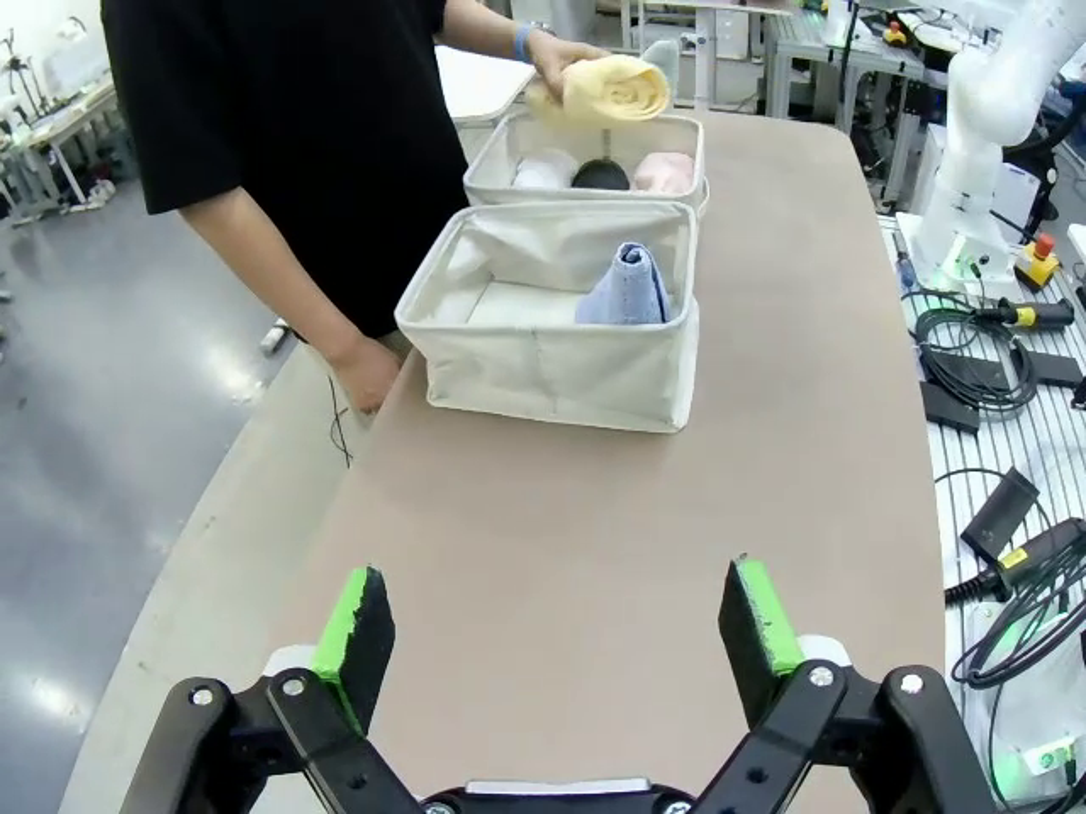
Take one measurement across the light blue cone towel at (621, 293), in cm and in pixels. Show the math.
Actual size ≈ 6.8 cm
Endpoints: (621, 245), (621, 324)
Size in the image = 324 - 245 = 79 px
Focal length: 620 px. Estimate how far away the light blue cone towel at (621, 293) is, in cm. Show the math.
Distance from the camera = focal length × actual size / size in the image = 620 × 6.8 / 79 = 53.4 cm
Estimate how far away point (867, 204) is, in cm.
84.3
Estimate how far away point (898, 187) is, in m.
2.21
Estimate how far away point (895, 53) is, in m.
1.77
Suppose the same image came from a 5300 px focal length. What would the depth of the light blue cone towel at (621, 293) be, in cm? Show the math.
Distance from the camera = focal length × actual size / size in the image = 5300 × 6.8 / 79 = 456.2 cm
